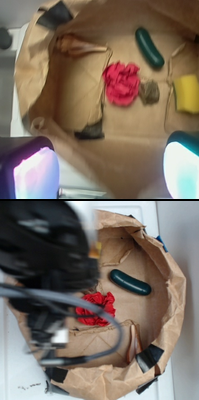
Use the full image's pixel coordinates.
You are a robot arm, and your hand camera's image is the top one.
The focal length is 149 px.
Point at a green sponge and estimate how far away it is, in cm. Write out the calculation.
Location: (189, 94)
Endpoints: (189, 75), (193, 113)
Apparent size = √((193 − 189)² + (113 − 75)²) = 38 px
Physical size ≈ 5.5 cm
Depth = focal length × physical size / apparent size = 149 × 5.5 / 38 = 21.6 cm
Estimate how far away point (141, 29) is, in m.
0.236
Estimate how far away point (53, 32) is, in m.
0.158
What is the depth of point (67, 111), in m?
0.254
